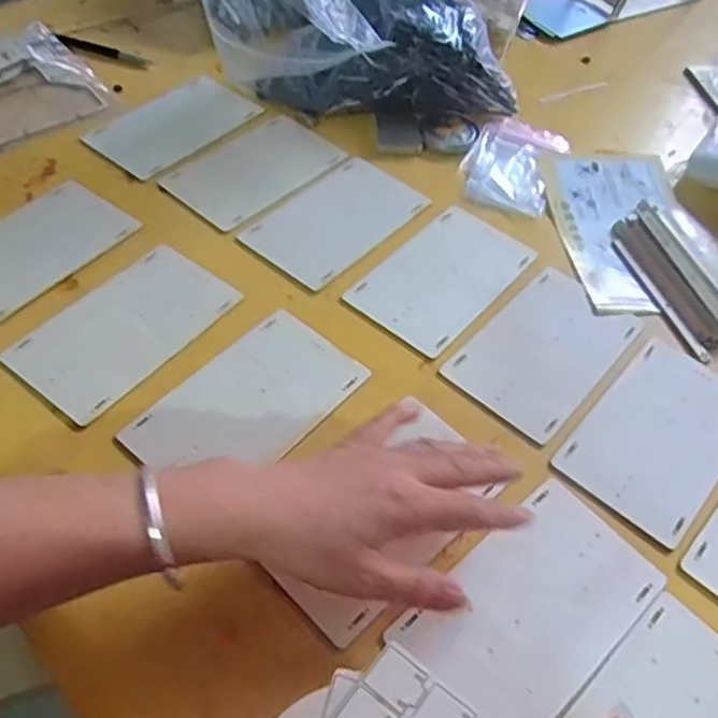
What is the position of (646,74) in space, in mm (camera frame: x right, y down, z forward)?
(359, -355, 873)

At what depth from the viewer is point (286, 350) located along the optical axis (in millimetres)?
558

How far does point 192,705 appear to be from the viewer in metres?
0.398

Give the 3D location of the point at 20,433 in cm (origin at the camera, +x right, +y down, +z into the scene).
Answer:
(-24.2, 5.4, 50.1)

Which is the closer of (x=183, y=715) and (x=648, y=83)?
(x=183, y=715)

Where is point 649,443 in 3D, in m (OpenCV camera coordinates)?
(0.220, 0.064, 0.530)

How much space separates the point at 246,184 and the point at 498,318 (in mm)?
292

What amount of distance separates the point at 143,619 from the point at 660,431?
394 mm

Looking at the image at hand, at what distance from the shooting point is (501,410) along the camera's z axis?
1.775 ft

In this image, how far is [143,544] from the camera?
1.141ft

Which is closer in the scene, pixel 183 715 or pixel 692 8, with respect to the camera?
pixel 183 715

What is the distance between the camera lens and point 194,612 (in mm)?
428

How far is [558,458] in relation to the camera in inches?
20.18

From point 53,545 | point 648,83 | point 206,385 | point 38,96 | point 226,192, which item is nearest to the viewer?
point 53,545

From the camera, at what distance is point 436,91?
2.446ft

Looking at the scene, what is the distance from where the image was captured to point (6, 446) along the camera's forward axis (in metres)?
0.496

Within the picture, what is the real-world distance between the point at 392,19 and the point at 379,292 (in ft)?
1.030

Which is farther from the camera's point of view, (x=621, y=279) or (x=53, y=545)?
(x=621, y=279)

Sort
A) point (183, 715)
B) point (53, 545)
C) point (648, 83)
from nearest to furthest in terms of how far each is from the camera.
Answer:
point (53, 545) < point (183, 715) < point (648, 83)

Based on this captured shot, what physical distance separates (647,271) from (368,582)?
0.427 m

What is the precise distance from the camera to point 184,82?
0.806 m

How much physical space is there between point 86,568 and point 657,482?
388mm

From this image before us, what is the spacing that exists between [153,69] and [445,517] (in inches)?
26.17
